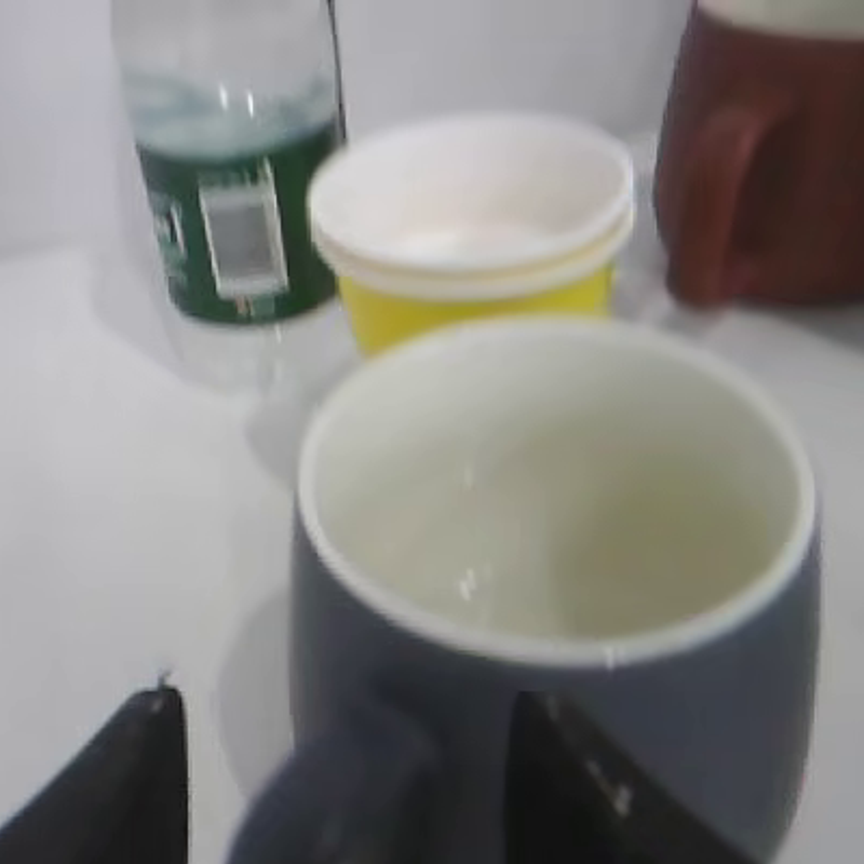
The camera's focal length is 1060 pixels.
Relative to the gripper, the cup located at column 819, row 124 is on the right.
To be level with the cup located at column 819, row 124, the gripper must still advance 8 inches.
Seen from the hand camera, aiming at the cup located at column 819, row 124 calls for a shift up.
